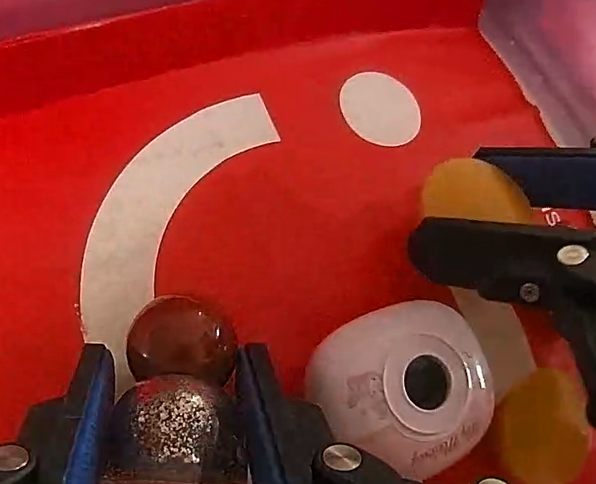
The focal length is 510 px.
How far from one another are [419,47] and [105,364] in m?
0.172

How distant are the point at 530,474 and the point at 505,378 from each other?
0.035 metres

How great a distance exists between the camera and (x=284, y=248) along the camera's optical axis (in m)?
0.151

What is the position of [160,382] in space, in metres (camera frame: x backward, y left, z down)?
(-0.101, 0.028, 0.029)

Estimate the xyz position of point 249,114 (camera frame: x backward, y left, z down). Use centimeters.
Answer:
(-16.7, 1.5, -4.2)

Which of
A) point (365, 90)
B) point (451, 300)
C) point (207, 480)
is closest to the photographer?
point (207, 480)

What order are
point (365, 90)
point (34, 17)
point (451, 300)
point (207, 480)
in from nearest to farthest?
point (207, 480), point (34, 17), point (451, 300), point (365, 90)

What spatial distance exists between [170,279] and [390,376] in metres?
0.065

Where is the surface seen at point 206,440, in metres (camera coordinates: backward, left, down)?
(-0.095, 0.017, 0.039)

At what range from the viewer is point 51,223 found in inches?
5.25

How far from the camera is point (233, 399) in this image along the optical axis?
0.108 meters

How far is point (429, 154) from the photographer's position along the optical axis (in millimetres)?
181

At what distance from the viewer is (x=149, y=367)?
4.19 inches

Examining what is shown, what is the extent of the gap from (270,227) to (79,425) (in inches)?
3.38

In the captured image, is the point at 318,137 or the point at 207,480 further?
the point at 318,137

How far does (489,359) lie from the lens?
0.505 ft

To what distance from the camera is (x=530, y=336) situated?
6.36 inches

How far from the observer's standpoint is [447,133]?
18.7 cm

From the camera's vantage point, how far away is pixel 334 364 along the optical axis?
121 mm

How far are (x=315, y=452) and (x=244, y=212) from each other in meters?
0.084

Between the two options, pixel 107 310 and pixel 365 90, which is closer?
pixel 107 310

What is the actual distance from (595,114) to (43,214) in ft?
0.763

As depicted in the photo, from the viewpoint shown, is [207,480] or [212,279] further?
[212,279]
